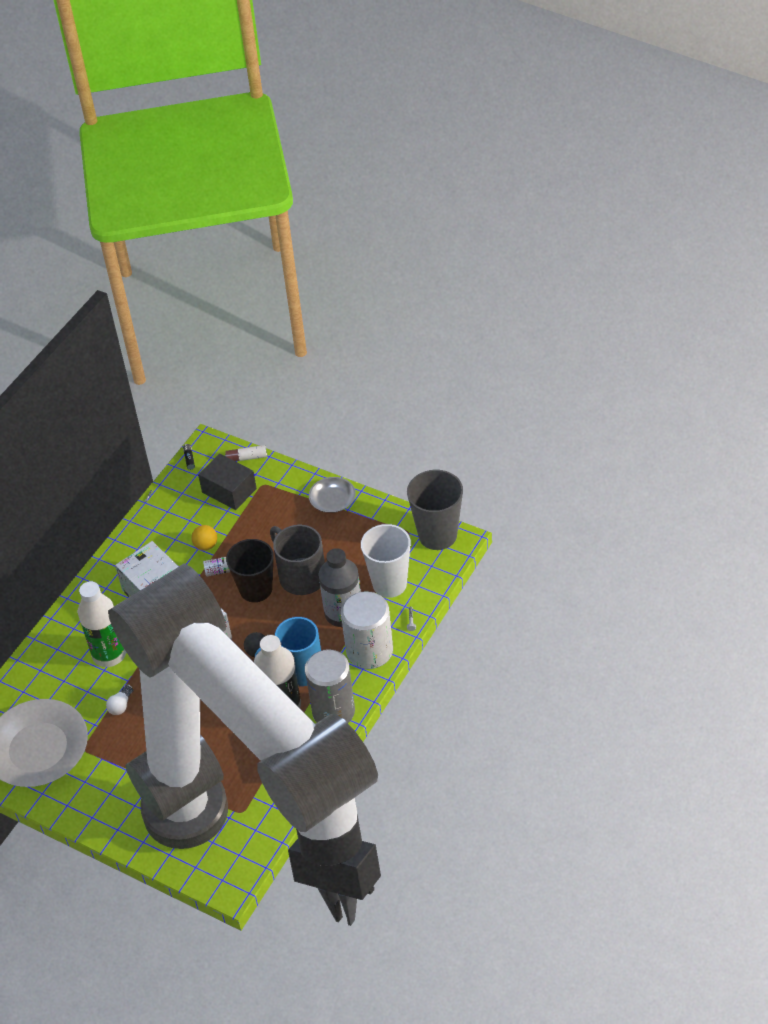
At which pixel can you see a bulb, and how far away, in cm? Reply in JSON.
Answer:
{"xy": [119, 700], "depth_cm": 274.7}

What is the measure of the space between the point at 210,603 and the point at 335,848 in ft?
1.056

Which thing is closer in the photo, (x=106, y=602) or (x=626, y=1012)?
(x=106, y=602)

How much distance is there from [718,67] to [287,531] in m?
2.485

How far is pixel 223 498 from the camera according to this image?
9.907 feet

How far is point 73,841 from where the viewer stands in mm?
2626

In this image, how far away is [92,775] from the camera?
8.848 ft

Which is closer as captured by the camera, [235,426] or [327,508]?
[327,508]

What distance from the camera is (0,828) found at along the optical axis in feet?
10.944

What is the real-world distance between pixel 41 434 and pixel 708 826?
1403 millimetres

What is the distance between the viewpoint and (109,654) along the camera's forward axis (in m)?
2.804

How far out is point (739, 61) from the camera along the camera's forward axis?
4721 millimetres

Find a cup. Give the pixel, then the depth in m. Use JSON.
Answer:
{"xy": [387, 558], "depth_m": 2.892}

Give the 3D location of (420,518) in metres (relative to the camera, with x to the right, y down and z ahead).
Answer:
(0.059, 0.010, 2.874)

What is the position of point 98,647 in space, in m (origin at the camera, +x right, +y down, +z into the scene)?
(-0.447, 0.212, 2.787)

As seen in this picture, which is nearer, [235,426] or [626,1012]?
[626,1012]

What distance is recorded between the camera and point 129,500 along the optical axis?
10.995 ft

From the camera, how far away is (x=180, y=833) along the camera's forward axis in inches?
101.61

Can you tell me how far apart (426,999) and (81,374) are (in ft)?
4.058
